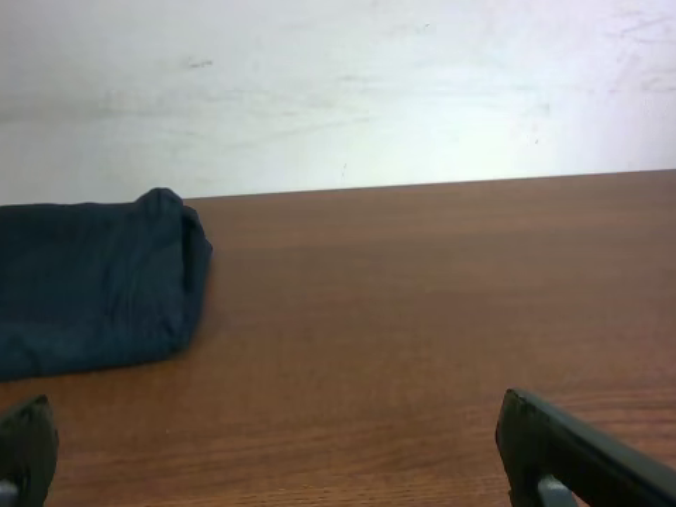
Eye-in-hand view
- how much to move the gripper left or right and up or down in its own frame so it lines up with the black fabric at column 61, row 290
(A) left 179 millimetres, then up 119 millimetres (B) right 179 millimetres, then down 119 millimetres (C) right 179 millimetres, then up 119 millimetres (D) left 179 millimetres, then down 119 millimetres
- (D) left 179 millimetres, then down 119 millimetres
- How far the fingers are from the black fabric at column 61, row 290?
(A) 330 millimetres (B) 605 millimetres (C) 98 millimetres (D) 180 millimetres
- (A) 330 millimetres
